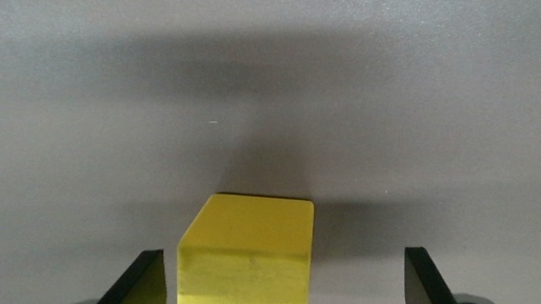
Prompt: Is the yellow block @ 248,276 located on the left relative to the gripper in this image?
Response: Yep

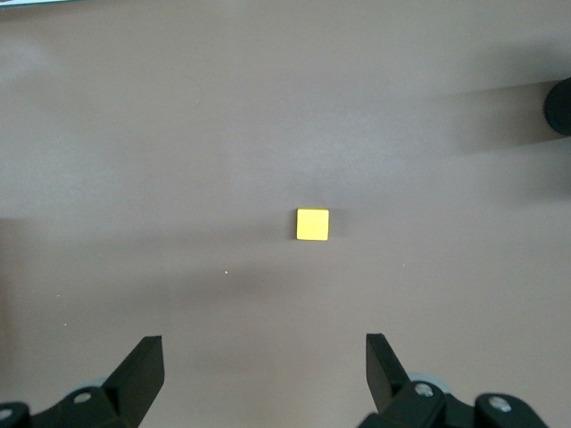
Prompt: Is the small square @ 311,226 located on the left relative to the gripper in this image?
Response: Nope

